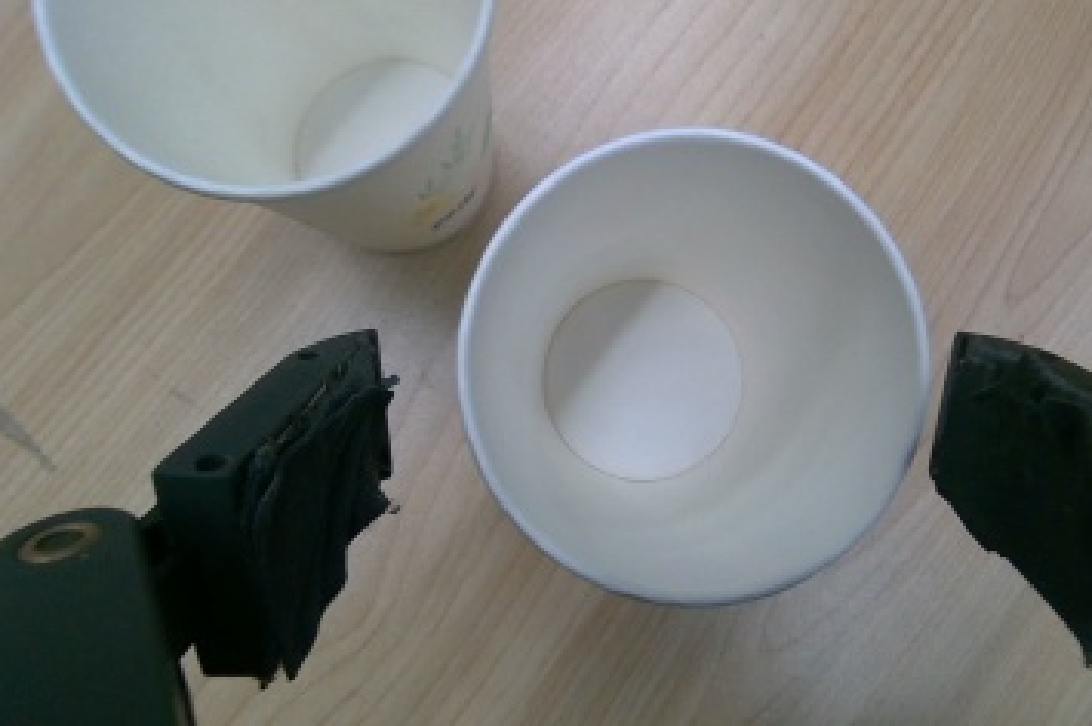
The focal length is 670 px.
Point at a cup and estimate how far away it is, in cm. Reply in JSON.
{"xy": [696, 339], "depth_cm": 18.2}
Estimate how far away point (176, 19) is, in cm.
12.8
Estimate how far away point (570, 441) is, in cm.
17.9
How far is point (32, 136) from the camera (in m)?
0.18
